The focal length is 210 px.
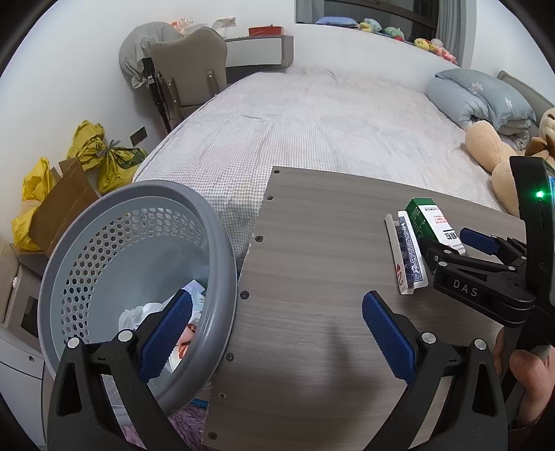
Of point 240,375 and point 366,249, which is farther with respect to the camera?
point 366,249

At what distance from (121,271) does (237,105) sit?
26.48 inches

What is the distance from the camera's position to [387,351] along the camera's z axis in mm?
75

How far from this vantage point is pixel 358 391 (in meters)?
0.118

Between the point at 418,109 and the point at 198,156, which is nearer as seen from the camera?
the point at 198,156

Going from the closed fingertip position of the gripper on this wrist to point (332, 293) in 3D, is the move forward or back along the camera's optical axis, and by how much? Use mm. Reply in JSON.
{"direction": "forward", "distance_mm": 39}

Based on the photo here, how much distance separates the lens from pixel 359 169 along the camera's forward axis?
1.400 feet

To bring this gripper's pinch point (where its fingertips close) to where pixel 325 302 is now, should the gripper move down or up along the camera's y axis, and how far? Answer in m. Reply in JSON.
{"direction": "down", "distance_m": 0.023}

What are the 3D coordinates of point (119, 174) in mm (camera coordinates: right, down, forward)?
(-884, -324, 915)

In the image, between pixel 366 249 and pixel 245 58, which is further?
pixel 245 58

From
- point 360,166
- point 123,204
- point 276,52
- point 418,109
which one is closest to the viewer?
point 123,204

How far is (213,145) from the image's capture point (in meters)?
0.490

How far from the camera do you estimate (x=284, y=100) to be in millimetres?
700

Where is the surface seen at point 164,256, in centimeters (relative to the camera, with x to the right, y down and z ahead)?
(-17.8, 3.7, 30.1)

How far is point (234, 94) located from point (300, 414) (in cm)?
100.6

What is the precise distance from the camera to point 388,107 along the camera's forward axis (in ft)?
2.391

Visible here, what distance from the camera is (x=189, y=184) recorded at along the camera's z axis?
1.357 feet

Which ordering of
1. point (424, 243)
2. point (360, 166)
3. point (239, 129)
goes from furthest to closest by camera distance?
point (239, 129) > point (360, 166) > point (424, 243)

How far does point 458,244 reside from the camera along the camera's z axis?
0.158 metres

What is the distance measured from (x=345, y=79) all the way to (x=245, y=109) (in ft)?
2.666

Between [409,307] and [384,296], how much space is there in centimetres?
2.8

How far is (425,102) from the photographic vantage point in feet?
3.084

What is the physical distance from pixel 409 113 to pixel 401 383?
40.10 inches

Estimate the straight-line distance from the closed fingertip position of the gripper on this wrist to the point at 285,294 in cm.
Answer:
4.4

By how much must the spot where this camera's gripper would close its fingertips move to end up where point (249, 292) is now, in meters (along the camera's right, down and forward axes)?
(-0.023, 0.016, 0.042)

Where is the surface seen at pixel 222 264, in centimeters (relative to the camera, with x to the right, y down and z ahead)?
(-4.0, 2.4, 15.1)

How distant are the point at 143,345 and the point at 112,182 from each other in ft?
4.147
